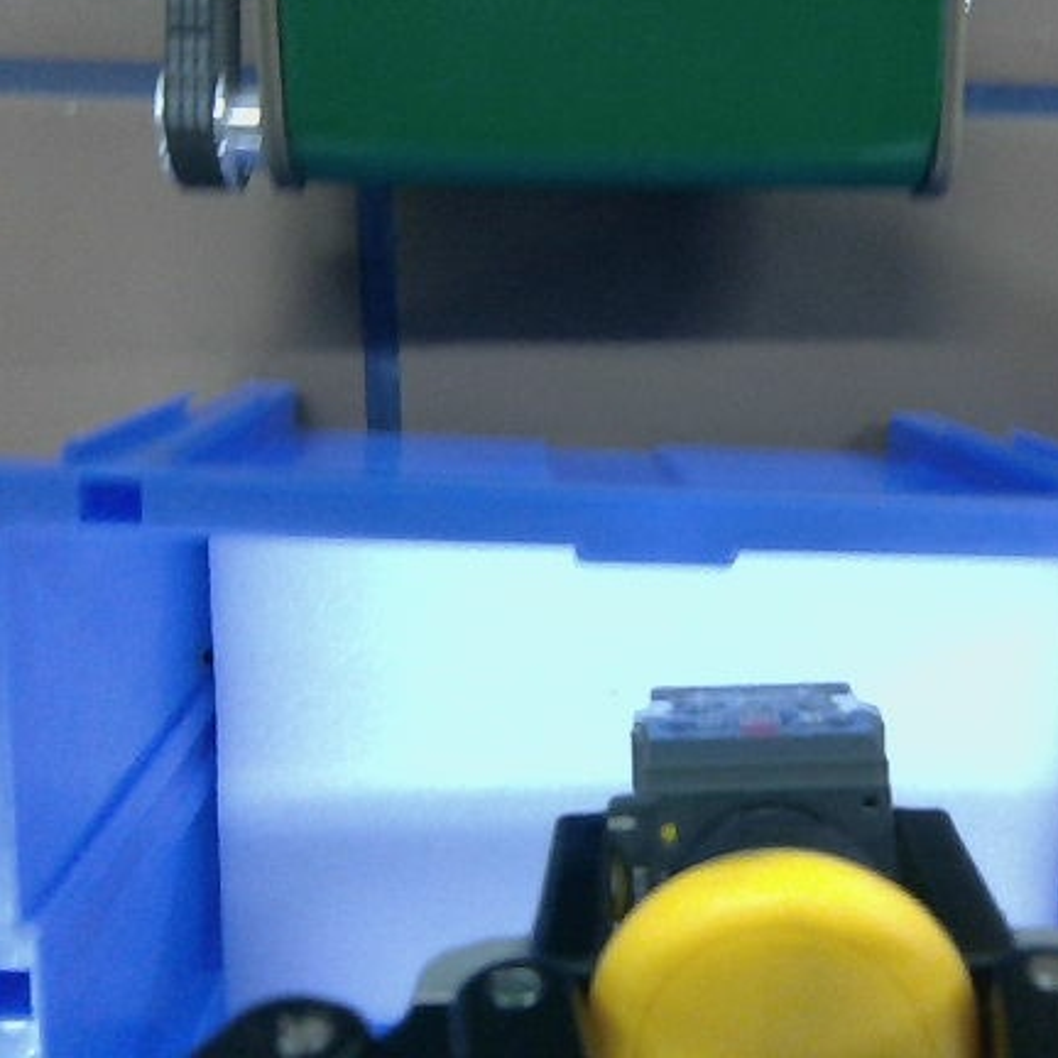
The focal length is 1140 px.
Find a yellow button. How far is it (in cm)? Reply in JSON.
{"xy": [772, 956], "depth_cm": 11.9}
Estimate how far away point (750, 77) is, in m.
0.261
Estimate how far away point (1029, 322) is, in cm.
35.4
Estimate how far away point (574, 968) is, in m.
0.129
